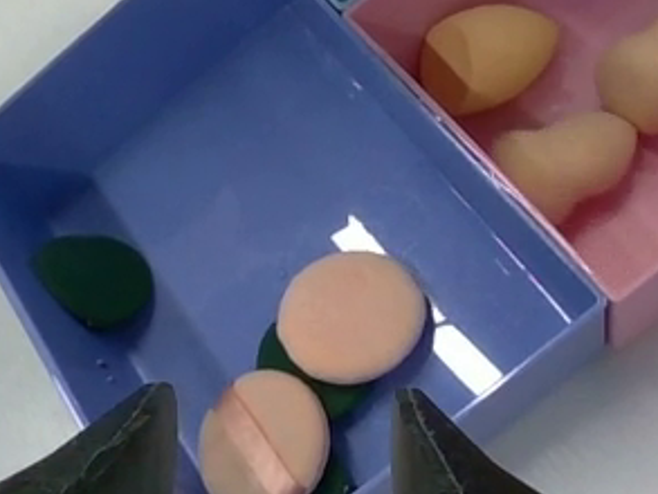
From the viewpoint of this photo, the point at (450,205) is 36.8 centimetres away.
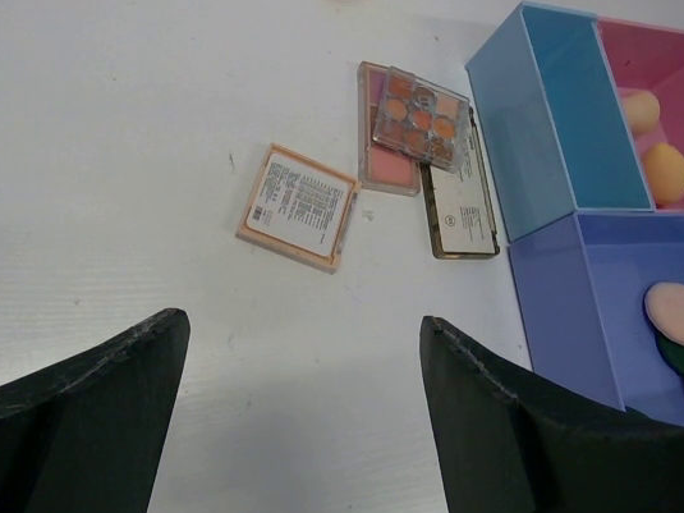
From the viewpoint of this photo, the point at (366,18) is 42.0 centimetres away.
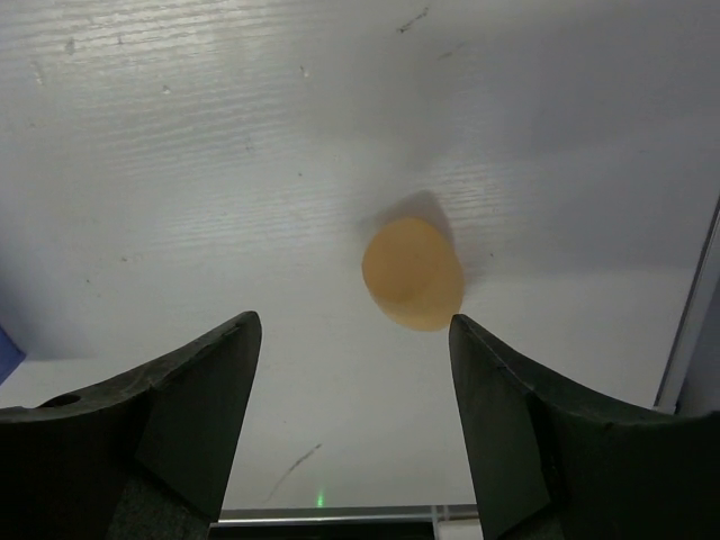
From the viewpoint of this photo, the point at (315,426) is 29.6 centimetres away.
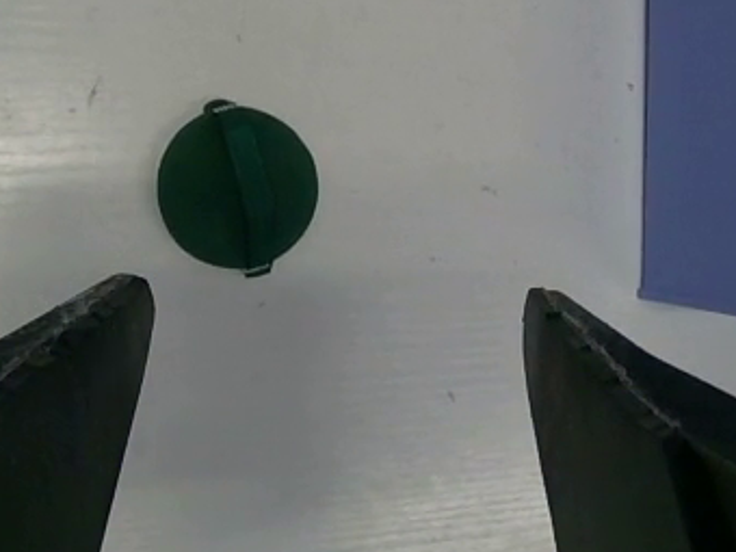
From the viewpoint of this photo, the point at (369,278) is 30.1 centimetres away.
